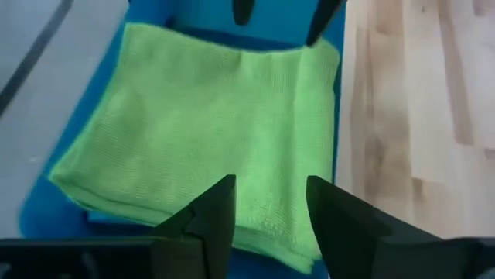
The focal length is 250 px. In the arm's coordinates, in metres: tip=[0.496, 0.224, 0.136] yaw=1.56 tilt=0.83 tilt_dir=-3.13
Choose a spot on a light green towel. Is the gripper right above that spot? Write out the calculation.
Light green towel: pixel (213, 111)
Spot straight below the gripper: (267, 213)
Gap right in the picture ≈ -0.040 m
Gap up in the picture ≈ 0.079 m
Picture right, in the arm's axes = (cos(yaw), sin(yaw)) = (cos(1.56), sin(1.56)) = (0.011, 1.000)
Picture up, in the arm's axes = (-sin(yaw), cos(yaw)) = (-1.000, 0.011)
Move = gap right × picture right + gap up × picture up = -0.040 × (0.011, 1.000) + 0.079 × (-1.000, 0.011) = (-0.079, -0.039) m
Target = tip + move = (0.496, 0.224) + (-0.079, -0.039) = (0.417, 0.185) m
Distance to move = √((-0.079)² + (-0.039)²) = 0.088 m
Lined up (within 0.02 m)? 0.088 ≥ 0.02, so no
